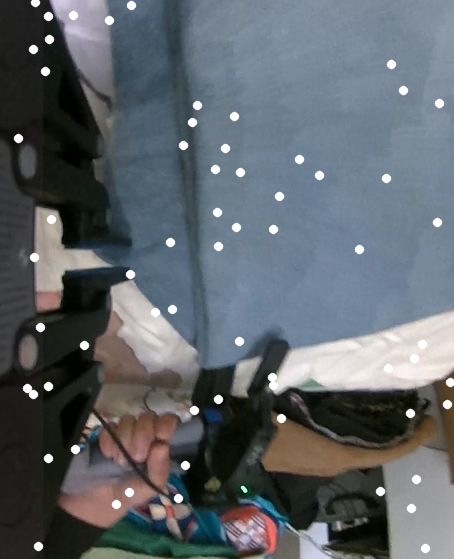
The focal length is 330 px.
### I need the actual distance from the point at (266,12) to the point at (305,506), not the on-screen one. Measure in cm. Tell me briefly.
It comes to 88.0 cm.

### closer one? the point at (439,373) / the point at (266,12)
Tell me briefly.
The point at (266,12) is closer.

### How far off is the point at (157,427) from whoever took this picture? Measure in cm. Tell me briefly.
About 26.9 cm.

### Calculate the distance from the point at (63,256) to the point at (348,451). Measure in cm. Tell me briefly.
Around 37.7 cm.

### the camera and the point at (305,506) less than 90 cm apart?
yes

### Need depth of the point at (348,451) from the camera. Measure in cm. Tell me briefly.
Its depth is about 34.4 cm.

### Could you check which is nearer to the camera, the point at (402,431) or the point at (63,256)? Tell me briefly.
Going with the point at (63,256).

